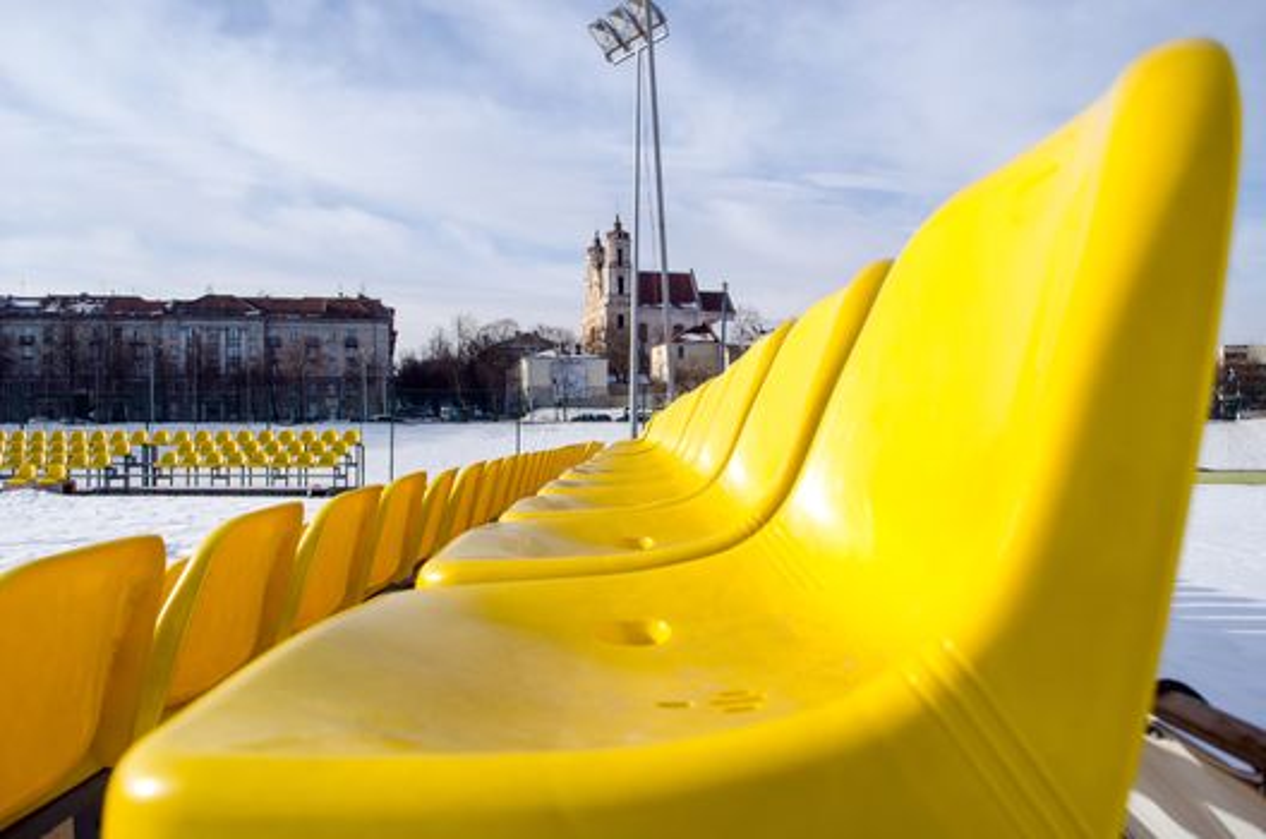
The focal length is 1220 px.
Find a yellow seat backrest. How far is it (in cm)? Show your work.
Pixel: (221, 607)
Endpoints: (140, 732), (293, 502)
Span in pixels = √((293 - 140)² + (732 - 502)²) = 276 px
Real span ≈ 38.0 cm
Distance from the camera = focal length × real span / span in pixels = 1220 × 38.0 / 276 = 168.0 cm
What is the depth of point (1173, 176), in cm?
155.7
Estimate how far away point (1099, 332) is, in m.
1.558
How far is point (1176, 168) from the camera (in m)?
1.557
